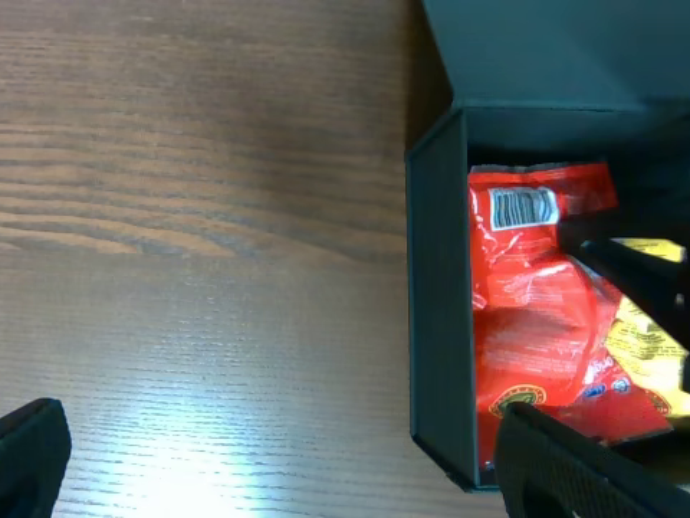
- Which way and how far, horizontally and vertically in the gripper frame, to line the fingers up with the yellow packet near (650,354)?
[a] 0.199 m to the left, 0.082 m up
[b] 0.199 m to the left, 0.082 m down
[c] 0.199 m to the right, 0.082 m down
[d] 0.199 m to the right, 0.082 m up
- [c] 0.199 m to the right, 0.082 m down
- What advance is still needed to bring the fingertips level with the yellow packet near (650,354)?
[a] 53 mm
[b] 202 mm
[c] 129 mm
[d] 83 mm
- [c] 129 mm
